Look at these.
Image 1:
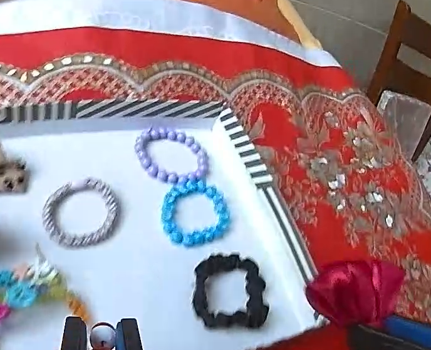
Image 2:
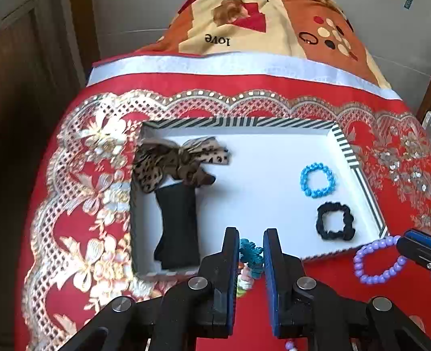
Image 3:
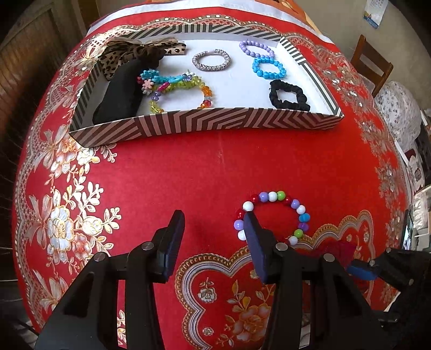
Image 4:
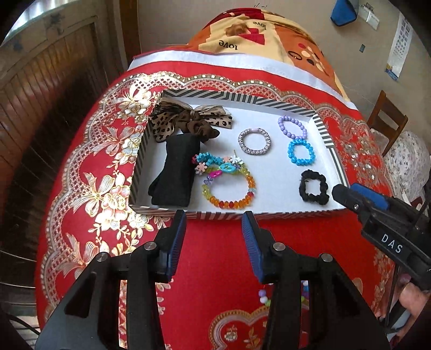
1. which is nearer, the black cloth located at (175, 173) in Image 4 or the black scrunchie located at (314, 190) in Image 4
the black cloth
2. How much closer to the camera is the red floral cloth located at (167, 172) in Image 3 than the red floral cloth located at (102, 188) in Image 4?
2.1 inches
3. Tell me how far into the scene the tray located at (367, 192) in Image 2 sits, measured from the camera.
about 12.5 inches
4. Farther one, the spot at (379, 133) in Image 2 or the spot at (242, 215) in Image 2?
the spot at (379, 133) in Image 2
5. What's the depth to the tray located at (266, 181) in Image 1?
about 13.2 inches
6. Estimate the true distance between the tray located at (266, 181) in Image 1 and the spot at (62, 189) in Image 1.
about 6.7 inches
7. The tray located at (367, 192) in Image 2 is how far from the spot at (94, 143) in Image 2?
about 17.2 inches
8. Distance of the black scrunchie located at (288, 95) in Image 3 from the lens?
about 7.9 inches
